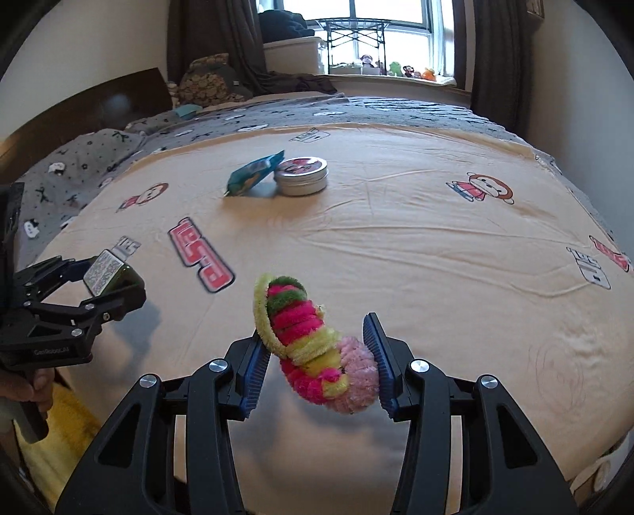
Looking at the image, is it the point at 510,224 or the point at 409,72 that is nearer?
the point at 510,224

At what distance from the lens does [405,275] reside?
0.181 meters

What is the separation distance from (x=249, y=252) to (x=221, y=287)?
44 mm

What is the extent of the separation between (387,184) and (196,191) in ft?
0.928

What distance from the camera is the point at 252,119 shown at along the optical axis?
683mm

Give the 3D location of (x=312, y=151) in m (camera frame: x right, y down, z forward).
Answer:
(-0.005, -0.193, 0.401)

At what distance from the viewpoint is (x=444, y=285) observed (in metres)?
0.169

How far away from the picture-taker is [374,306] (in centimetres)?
16.4

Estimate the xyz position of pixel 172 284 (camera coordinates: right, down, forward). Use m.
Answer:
(-0.132, 0.021, 0.196)

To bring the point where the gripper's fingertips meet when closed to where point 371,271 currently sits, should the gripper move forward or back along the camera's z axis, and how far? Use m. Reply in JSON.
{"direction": "forward", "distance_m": 0.059}

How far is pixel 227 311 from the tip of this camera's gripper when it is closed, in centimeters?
8.0

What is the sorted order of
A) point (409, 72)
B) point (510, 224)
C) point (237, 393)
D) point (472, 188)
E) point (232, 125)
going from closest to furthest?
point (237, 393), point (510, 224), point (472, 188), point (232, 125), point (409, 72)

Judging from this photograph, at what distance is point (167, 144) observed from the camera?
2.232ft

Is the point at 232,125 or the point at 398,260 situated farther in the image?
the point at 232,125

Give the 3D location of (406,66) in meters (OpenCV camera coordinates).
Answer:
(0.825, -1.777, 1.583)

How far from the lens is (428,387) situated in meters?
0.063

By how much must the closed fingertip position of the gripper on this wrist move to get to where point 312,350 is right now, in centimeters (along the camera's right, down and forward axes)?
(-0.3, -0.1, -3.8)

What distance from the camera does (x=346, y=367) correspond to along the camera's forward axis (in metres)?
0.088

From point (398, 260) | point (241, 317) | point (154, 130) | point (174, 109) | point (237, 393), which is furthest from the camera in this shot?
point (174, 109)

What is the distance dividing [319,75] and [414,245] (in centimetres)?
161.3

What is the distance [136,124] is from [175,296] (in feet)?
4.088

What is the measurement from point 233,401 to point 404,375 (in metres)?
0.057

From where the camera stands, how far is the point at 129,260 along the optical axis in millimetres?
231

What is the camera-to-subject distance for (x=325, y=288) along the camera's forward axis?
0.180 meters

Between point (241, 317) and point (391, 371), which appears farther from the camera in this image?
point (241, 317)

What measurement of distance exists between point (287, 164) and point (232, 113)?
2.914 feet

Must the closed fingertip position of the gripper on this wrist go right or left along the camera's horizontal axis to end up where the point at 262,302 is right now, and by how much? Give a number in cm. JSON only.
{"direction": "left", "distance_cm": 2.3}
